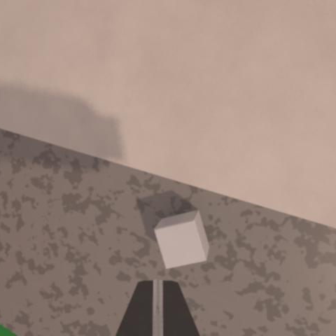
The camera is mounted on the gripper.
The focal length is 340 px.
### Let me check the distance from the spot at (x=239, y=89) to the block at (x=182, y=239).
83 millimeters.

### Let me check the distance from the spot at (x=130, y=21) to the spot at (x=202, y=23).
40 millimeters.

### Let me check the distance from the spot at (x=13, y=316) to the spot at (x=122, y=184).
122 millimeters.

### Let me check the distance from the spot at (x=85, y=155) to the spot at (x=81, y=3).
86 millimeters.

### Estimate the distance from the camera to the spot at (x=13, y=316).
223 millimeters.

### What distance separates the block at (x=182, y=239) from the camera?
171 millimeters.

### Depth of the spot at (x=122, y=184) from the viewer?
197 millimeters.

